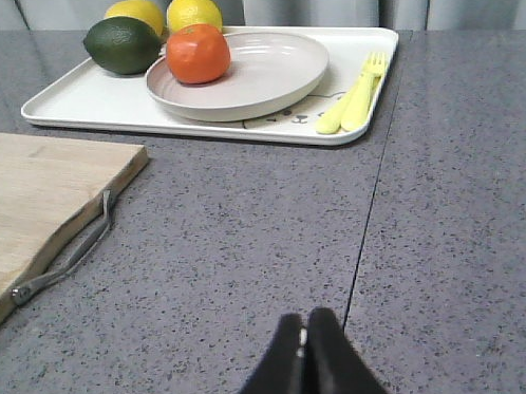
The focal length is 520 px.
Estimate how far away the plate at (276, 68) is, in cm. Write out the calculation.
Real span ≈ 19.3 cm
Opposite edges: (149, 91), (327, 61)
Span in the image = √((327 − 149)² + (91 − 61)²) = 181 px
Distance from the camera = focal length × real span ÷ span in the image = 520 × 19.3 ÷ 181 = 55.4 cm
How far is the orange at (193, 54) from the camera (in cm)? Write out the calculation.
Real span ≈ 6.9 cm
Opposite edges: (166, 61), (227, 46)
Span in the image = √((227 − 166)² + (61 − 46)²) = 63 px
Distance from the camera = focal length × real span ÷ span in the image = 520 × 6.9 ÷ 63 = 57.0 cm
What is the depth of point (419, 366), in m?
0.290
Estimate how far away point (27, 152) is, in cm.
48.0
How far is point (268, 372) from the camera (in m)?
0.086
